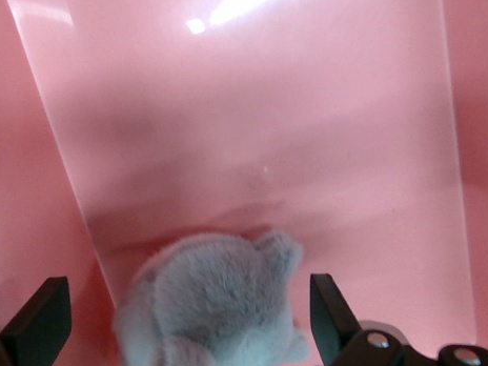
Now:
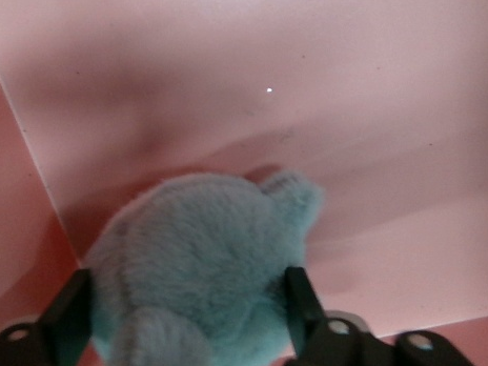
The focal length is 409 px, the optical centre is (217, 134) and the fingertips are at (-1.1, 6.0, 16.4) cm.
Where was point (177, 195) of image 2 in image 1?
[192, 252]
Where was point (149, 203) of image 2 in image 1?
[171, 257]
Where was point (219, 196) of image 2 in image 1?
[223, 253]
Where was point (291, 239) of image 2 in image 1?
[277, 285]
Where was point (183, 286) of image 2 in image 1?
[197, 321]
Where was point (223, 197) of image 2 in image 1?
[226, 253]
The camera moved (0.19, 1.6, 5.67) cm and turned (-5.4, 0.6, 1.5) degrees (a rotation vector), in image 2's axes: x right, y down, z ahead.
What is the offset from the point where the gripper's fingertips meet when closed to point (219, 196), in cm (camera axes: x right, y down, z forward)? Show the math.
In image 1: (223, 253)
Lens distortion: small, but the point shifts too little to triangulate reliably
Estimated depth ~ 14.5 cm
Right of the camera = (x - centre x) * depth / focal length = (219 - 217) * 14.5 / 409 = 0.1 cm
Down from the camera = (y - centre y) * depth / focal length = (196 - 134) * 14.5 / 409 = 2.2 cm
Offset = (right, down, depth) - fingertips = (0.1, 2.2, 14.5) - (-1.1, 6.0, 16.4) = (1.2, -3.8, -1.9) cm
Between the fingers? no
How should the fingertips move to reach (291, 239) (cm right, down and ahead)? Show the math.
In image 1: (277, 285)
Lens distortion: small
Without the rotation = (277, 285) rotated by (5.4, -0.6, -1.5) degrees = (274, 241)
Parallax in x = 274 - 291 = -17 px
Pixels from centre = 274 - 217 = 57 px
Depth = (focal length * move right - pixels from centre * move ahead) / parallax = (409 * 0.19 - 57 * 5.67) / (-17) = (77.71 - 323.19) / (-17) = -245.48 / (-17) = 14.4 cm
Right of the camera = (x - centre x) * depth / focal length = (291 - 217) * 14.4 / 409 = 2.6 cm
Down from the camera = (y - centre y) * depth / focal length = (239 - 134) * 14.4 / 409 = 3.7 cm
Offset = (right, down, depth) - fingertips = (2.6, 3.7, 14.4) - (-1.1, 6.0, 16.4) = (3.7, -2.3, -2.0) cm
Between the fingers? no
